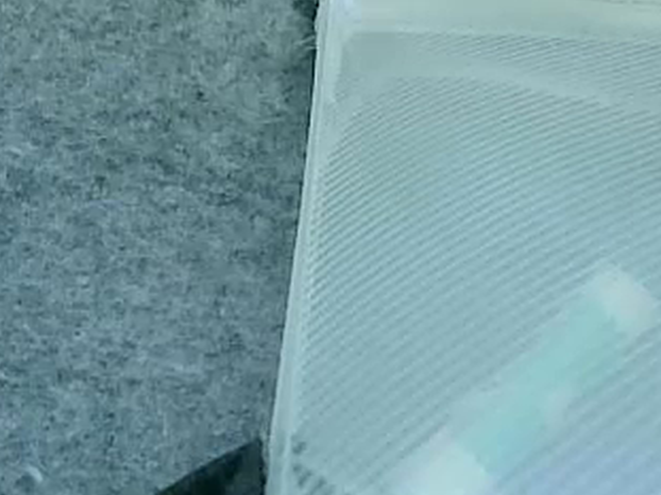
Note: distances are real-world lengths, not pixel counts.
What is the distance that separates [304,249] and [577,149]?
0.077 m

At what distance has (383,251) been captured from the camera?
0.816 ft

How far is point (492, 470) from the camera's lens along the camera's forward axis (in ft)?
0.751

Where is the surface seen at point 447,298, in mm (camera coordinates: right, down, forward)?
(30, 13, 245)

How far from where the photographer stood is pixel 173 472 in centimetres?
24.2

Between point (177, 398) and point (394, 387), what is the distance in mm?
56

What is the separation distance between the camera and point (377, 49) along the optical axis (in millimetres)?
264

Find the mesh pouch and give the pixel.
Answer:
(613, 247)

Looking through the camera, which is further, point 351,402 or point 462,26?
point 462,26

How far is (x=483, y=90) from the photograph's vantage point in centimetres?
26.4

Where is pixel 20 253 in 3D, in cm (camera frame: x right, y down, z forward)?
(-8.1, 0.2, 24.9)

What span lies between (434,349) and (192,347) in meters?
0.063

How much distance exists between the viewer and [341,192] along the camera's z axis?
25.4 centimetres

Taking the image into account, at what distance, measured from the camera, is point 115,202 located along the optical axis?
0.253m

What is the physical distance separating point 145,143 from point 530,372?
0.381 ft

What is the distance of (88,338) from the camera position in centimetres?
24.7

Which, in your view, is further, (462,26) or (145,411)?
(462,26)
